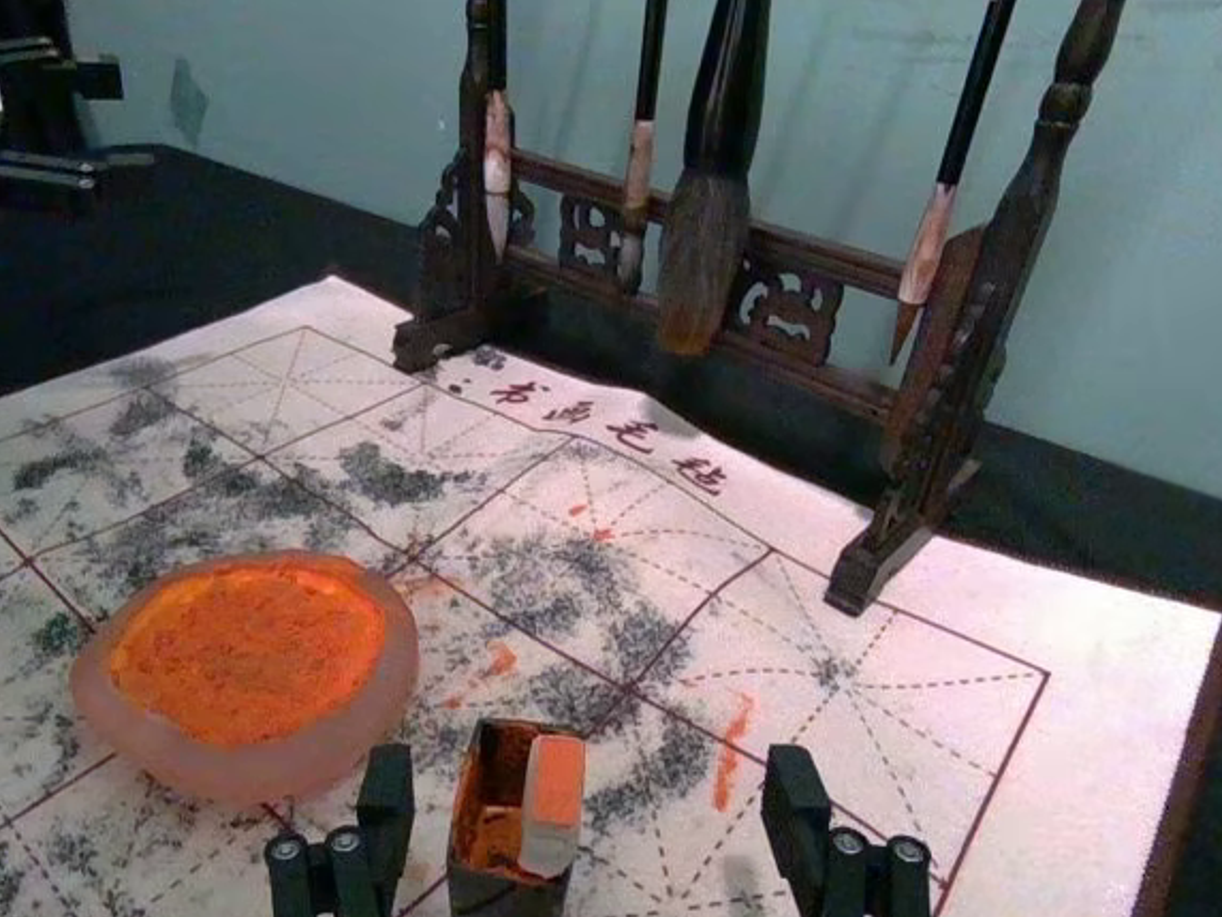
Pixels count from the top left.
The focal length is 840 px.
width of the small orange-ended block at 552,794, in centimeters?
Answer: 1.1 centimeters
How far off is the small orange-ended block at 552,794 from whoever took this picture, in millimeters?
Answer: 168 millimeters
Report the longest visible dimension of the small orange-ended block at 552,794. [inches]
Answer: 1.1 inches
